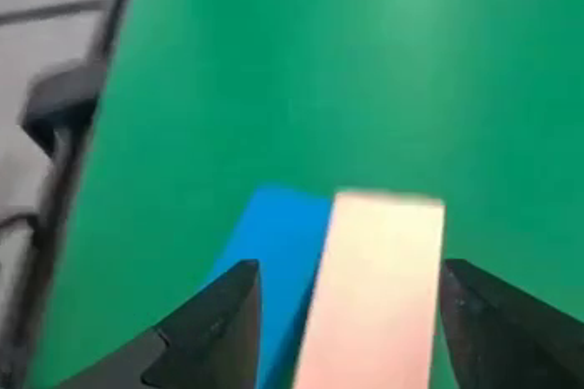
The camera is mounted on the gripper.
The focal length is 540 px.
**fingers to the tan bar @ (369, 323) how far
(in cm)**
about 2.0 cm

